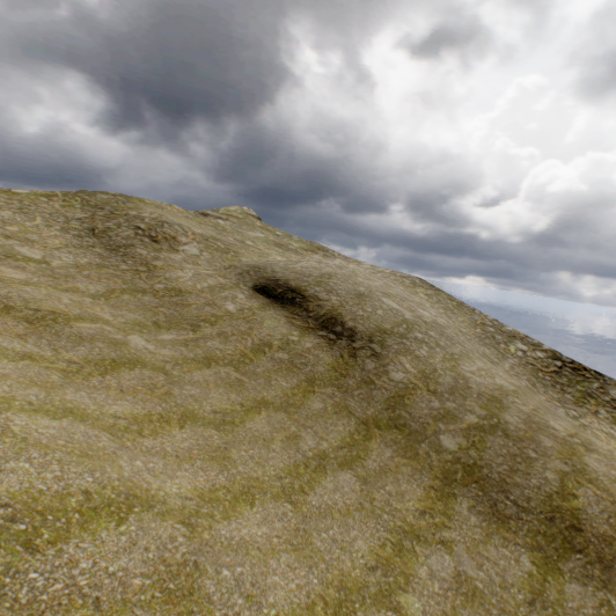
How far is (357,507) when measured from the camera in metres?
10.4

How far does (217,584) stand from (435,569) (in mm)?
6005

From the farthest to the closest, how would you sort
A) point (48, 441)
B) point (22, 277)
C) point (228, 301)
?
point (228, 301) > point (22, 277) > point (48, 441)

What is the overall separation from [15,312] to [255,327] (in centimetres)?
946

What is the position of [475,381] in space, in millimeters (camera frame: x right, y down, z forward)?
(8269, 3611, 18117)

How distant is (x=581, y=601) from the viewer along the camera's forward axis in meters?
9.54

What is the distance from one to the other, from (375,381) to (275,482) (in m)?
7.59

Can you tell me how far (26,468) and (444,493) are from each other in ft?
36.2

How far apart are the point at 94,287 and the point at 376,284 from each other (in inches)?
728

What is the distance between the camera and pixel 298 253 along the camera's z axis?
43150 millimetres

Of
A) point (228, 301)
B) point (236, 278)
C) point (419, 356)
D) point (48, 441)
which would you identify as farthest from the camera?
point (236, 278)

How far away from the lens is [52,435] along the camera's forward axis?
717cm

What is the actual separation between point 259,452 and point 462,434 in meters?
8.06

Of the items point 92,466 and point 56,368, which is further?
point 56,368

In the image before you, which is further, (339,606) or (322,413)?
(322,413)

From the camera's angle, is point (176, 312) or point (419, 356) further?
point (419, 356)

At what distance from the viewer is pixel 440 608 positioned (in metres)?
8.38

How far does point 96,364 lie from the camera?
11.7m

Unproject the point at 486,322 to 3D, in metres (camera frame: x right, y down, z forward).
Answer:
(17.70, 1.41, 36.08)

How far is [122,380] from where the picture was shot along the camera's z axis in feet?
37.6

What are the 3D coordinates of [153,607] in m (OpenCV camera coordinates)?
(-2.13, 4.15, 5.35)

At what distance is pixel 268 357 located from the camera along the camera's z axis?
658 inches

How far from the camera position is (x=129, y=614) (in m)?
5.10
